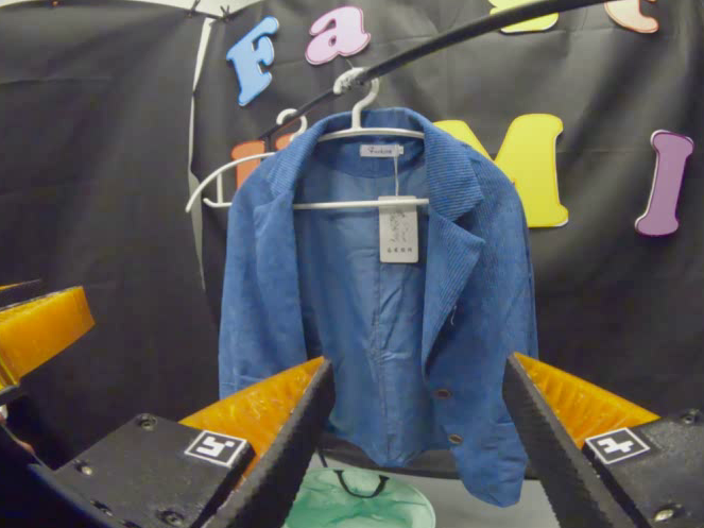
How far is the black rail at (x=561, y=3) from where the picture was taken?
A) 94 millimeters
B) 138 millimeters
B
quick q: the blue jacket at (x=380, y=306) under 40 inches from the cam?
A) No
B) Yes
B
